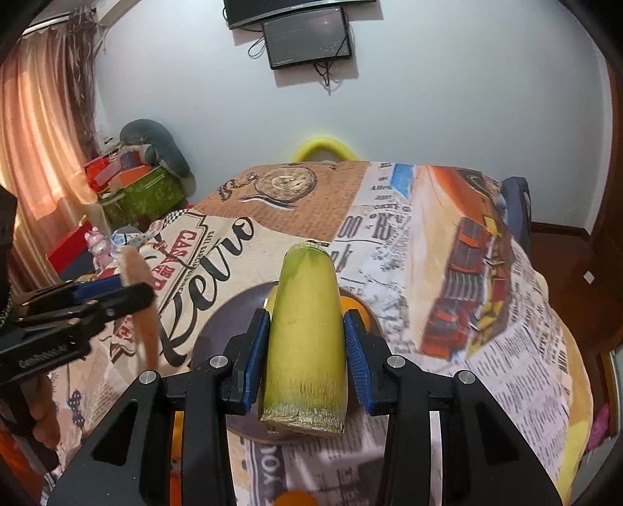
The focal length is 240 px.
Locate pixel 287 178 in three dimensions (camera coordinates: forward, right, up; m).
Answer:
(0.510, -0.037, 0.174)

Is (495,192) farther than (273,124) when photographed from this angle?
No

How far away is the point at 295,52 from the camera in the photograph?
31.34 inches

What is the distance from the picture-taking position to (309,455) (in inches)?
5.77

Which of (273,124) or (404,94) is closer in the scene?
(404,94)

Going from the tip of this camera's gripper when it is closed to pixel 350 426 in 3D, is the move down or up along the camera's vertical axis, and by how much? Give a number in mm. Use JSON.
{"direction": "down", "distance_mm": 105}

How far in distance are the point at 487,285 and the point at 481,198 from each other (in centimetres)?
20.7

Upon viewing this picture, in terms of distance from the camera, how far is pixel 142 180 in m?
1.15

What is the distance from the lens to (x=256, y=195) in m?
0.46

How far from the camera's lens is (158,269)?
347 mm

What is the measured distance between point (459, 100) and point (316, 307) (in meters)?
1.28

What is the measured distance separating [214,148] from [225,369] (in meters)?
1.48

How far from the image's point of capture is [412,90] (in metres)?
0.85

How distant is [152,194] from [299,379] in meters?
1.54

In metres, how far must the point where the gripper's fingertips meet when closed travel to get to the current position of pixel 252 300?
0.16

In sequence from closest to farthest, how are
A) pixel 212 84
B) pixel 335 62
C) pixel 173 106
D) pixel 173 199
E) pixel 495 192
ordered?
pixel 495 192, pixel 335 62, pixel 212 84, pixel 173 106, pixel 173 199

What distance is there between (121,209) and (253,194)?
4.031 feet

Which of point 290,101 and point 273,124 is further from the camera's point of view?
point 273,124

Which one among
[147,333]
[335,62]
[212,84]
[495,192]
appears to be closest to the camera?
[147,333]

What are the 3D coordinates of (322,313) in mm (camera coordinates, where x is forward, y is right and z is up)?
(107, 8, -25)

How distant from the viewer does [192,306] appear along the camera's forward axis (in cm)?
29.2

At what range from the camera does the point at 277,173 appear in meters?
0.52

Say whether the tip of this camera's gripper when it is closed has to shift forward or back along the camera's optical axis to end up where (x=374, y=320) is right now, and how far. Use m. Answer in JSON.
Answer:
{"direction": "forward", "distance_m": 0.103}

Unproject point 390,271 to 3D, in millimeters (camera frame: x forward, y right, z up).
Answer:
(291, 109, -18)

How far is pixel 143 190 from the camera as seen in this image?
116.1 centimetres

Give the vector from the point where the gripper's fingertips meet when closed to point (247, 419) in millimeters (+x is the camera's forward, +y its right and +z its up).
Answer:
(41, -50, -103)

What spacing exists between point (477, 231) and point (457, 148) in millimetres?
984
